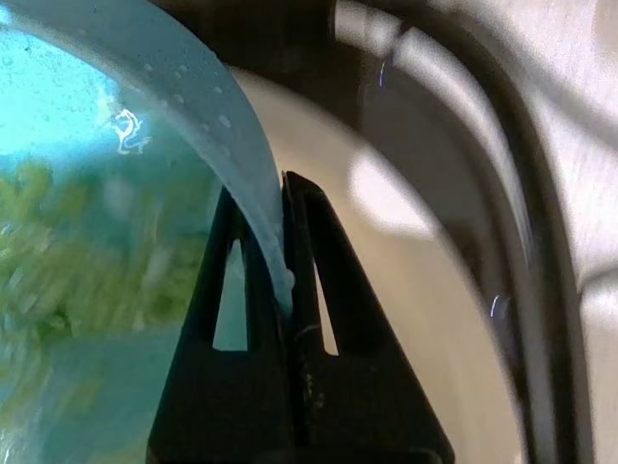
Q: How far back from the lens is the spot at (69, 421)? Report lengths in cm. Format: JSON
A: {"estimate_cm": 14.1}
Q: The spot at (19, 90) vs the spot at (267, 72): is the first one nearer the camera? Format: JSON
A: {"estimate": true}
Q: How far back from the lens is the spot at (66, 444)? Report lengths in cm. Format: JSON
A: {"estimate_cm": 13.9}
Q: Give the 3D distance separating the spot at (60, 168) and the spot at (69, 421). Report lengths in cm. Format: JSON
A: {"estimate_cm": 6.9}
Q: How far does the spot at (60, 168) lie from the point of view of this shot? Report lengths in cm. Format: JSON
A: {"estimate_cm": 13.6}
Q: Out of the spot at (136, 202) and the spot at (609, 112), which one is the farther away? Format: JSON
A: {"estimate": "spot at (609, 112)"}
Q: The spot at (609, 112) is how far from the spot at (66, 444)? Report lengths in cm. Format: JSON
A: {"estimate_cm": 32.6}
